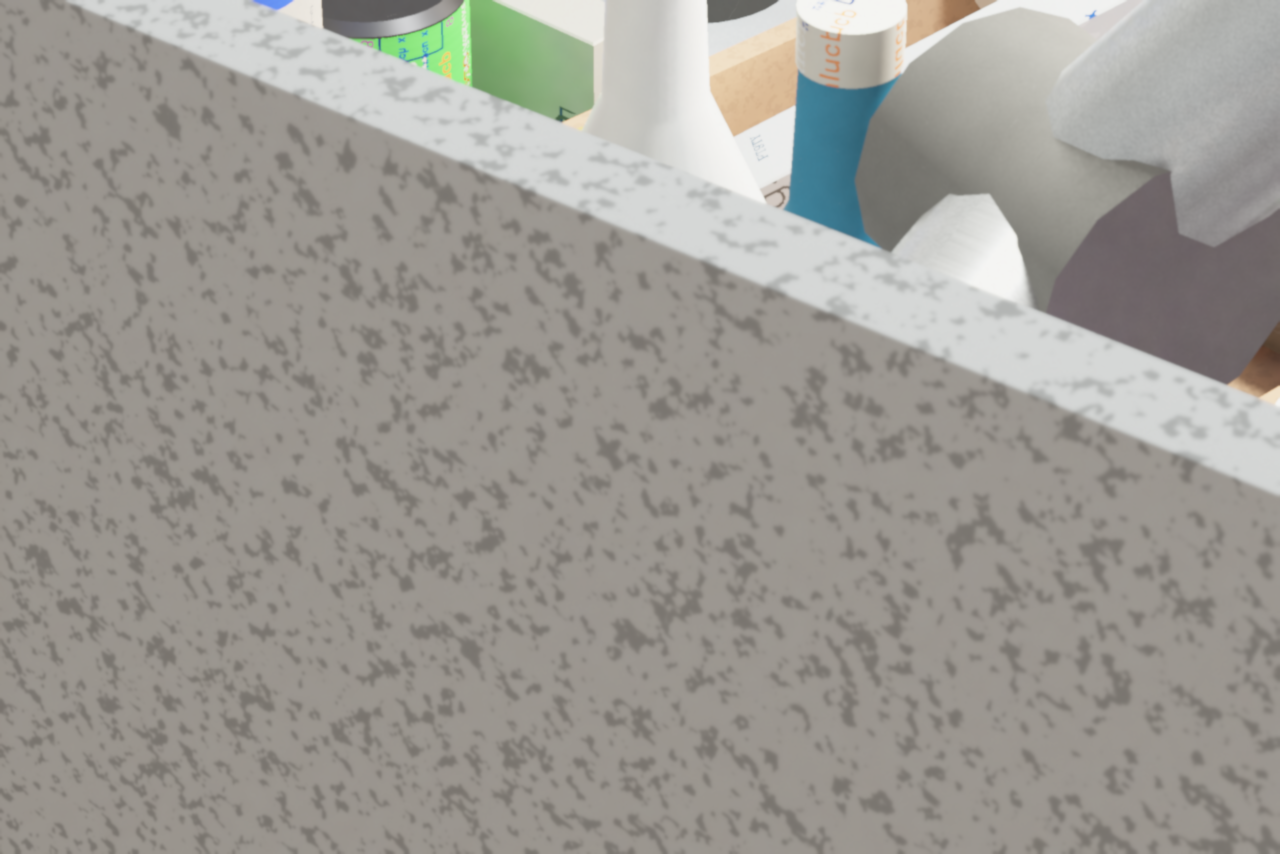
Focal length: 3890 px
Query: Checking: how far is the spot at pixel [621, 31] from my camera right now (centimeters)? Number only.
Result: 112.1
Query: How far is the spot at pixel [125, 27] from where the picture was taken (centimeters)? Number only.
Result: 69.4
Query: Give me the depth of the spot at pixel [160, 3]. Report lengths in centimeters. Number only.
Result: 70.0
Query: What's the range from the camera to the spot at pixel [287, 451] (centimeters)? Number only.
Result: 72.4
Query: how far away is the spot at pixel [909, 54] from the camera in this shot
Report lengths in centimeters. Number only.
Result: 132.9
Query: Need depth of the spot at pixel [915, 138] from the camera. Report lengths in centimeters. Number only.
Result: 101.2
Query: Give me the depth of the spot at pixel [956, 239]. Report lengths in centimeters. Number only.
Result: 97.9
